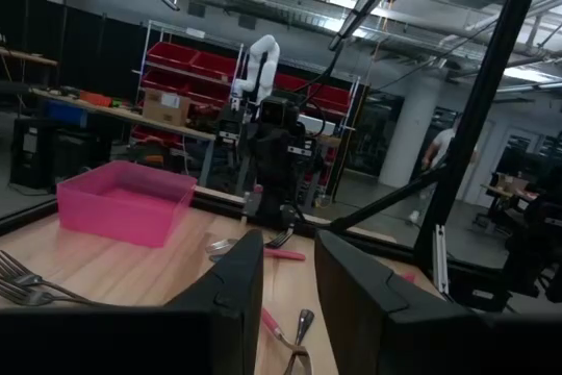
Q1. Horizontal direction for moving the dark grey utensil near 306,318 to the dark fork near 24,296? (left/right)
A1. Left.

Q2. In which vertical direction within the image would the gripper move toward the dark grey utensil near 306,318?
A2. Down.

